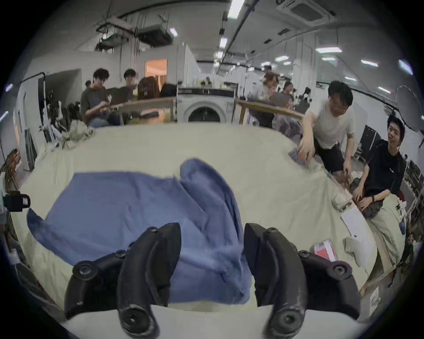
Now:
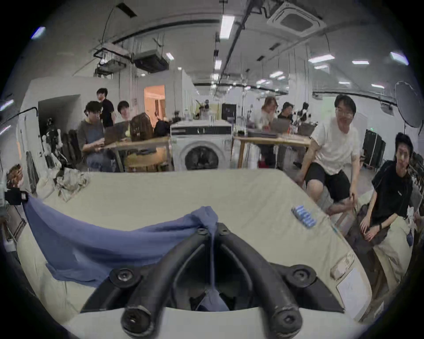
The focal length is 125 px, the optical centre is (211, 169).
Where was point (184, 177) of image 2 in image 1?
[189, 126]
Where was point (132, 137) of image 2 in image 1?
[139, 96]
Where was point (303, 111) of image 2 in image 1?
[305, 95]
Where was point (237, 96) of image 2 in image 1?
[239, 76]
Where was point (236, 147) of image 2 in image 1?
[237, 110]
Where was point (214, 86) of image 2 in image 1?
[217, 64]
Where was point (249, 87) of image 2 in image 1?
[253, 68]
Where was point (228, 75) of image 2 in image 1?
[232, 54]
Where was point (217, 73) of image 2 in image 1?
[222, 51]
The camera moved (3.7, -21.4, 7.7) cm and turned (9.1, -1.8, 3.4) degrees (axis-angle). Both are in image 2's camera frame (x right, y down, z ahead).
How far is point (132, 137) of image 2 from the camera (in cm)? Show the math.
In image 1: (139, 96)
Lens distortion: too large to triangulate
Depth by eye: about 108.0 cm
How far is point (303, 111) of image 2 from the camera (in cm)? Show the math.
In image 1: (305, 95)
Lens distortion: too large to triangulate
Depth by eye: about 281.4 cm
